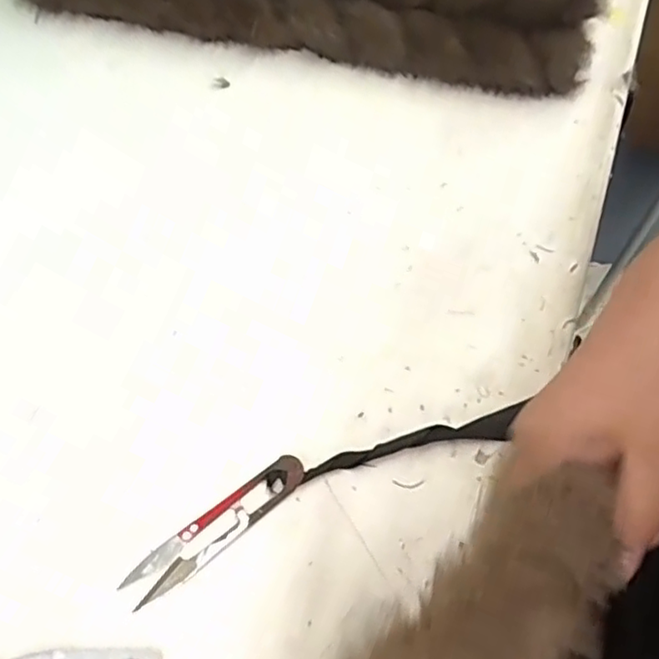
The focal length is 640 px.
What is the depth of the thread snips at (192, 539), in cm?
31.8
